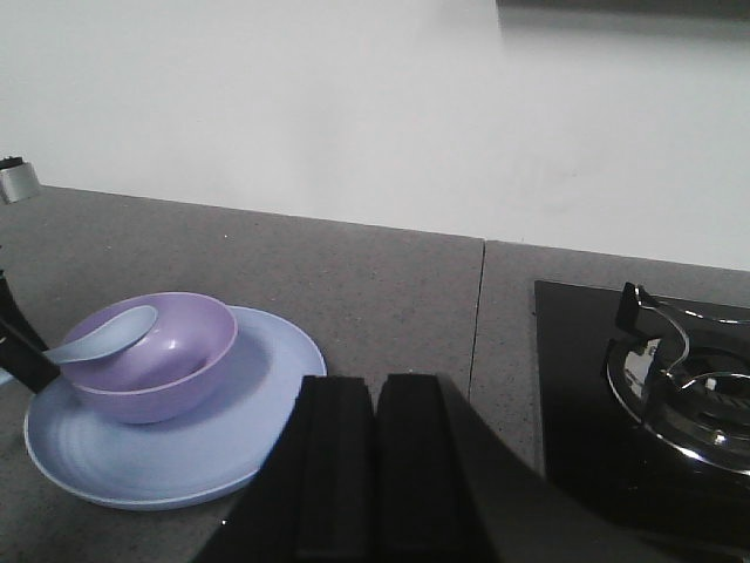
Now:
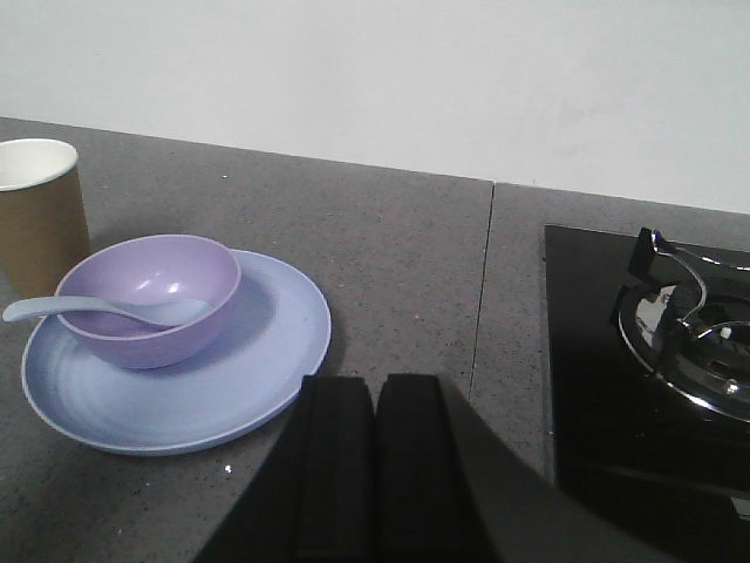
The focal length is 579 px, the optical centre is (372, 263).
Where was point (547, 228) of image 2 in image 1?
[537, 283]
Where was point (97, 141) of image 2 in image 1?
[102, 204]
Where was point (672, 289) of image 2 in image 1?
[657, 341]
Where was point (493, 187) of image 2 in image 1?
[484, 244]
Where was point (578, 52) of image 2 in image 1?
[559, 118]
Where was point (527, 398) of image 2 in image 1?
[520, 450]
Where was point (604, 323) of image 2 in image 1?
[594, 376]
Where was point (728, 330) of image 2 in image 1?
[712, 381]
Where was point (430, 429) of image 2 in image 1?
on the gripper
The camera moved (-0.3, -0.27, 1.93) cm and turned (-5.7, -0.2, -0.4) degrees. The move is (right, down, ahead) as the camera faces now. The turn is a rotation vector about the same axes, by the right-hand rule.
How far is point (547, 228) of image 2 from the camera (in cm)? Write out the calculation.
Same point in image 1: (537, 283)
Lens distortion: small
Corrected for the turn = (537, 283) rotated by (5.7, 0.2, 0.4) degrees = (539, 226)
Disparity in x = 539 - 547 = -8 px, too small to triangulate
Estimated depth ≈ 64.6 cm
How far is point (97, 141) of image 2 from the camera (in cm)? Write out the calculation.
Same point in image 1: (102, 204)
Lens distortion: small
Corrected for the turn = (102, 204) rotated by (5.7, 0.2, 0.4) degrees = (101, 143)
Disparity in x = 101 - 97 = 4 px, too small to triangulate
Estimated depth ≈ 80.8 cm
